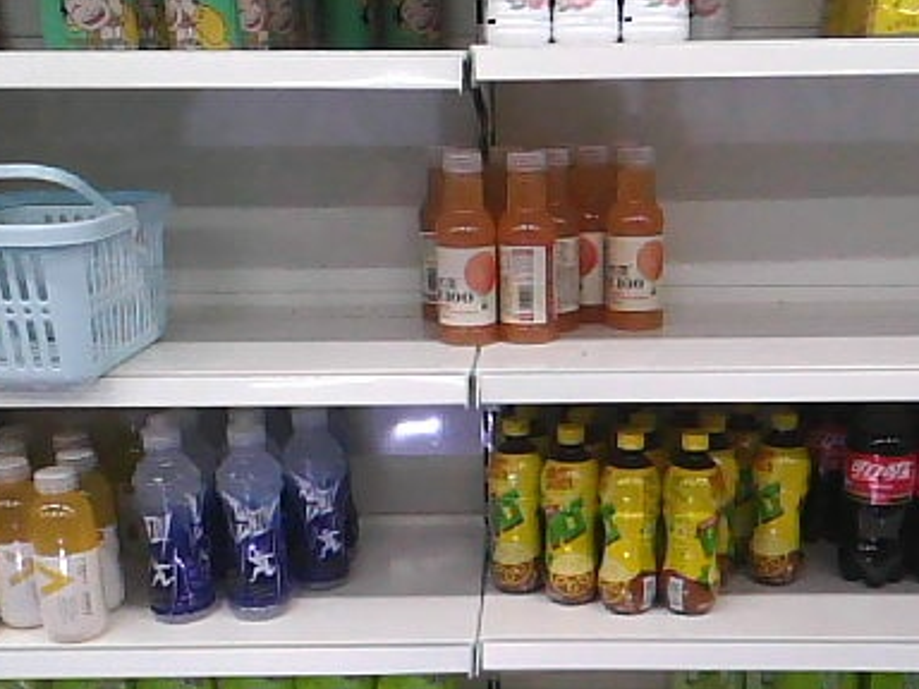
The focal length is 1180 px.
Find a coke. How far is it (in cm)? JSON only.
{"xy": [879, 446], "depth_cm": 132.4}
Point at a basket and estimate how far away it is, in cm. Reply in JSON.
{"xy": [39, 283], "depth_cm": 107.4}
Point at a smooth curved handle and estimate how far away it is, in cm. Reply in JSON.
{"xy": [5, 171], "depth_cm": 104.1}
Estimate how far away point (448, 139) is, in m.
1.419
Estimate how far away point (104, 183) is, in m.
1.440
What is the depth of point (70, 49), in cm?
111.0
